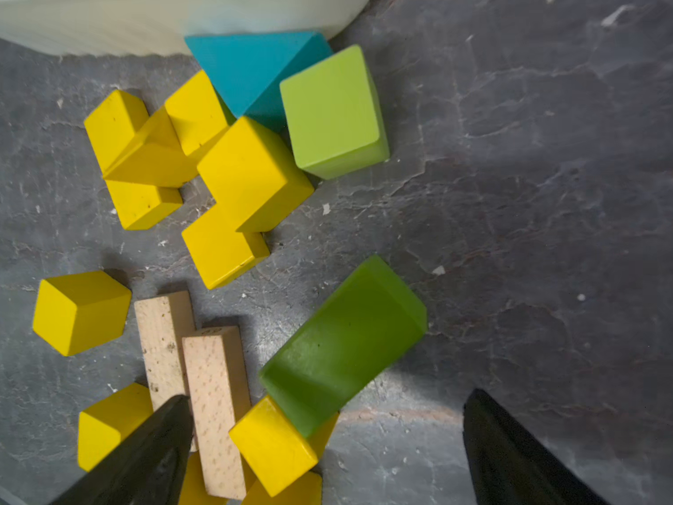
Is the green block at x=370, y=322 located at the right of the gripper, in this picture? Yes
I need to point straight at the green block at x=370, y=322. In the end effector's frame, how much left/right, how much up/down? Right by 0.6 inches; up by 0.9 inches
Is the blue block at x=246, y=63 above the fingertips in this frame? Yes
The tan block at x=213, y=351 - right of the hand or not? No
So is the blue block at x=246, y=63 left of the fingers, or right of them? Left
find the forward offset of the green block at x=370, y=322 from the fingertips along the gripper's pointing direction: Roughly 0.7 inches
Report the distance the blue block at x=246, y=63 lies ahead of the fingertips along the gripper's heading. Roughly 2.4 inches
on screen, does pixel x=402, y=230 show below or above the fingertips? Above
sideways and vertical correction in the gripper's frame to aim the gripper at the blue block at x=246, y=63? Left by 1.1 inches; up by 3.8 inches
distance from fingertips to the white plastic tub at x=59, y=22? Roughly 6.6 inches
